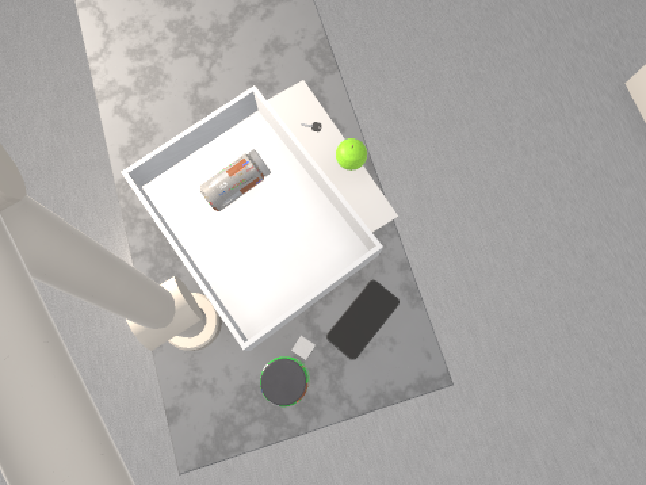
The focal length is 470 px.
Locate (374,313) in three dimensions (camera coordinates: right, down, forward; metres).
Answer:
(0.096, 0.132, 0.877)

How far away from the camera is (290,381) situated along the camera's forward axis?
2.387ft

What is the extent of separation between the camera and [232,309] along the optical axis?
88.2cm

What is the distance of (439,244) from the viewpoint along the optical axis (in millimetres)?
1593

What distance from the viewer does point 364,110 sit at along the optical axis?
171.6cm

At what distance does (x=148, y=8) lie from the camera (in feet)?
3.45

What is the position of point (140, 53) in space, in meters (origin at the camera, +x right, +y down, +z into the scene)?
(-0.394, -0.407, 1.022)

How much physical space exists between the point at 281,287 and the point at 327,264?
98 millimetres

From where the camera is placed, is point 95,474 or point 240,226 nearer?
point 95,474

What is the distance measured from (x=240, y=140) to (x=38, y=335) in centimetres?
72.0

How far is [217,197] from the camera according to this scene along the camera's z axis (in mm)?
874

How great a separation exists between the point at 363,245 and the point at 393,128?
90.6 centimetres

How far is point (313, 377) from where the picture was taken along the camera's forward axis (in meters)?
0.86

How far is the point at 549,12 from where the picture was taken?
5.964 ft

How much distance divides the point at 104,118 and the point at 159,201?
0.22m
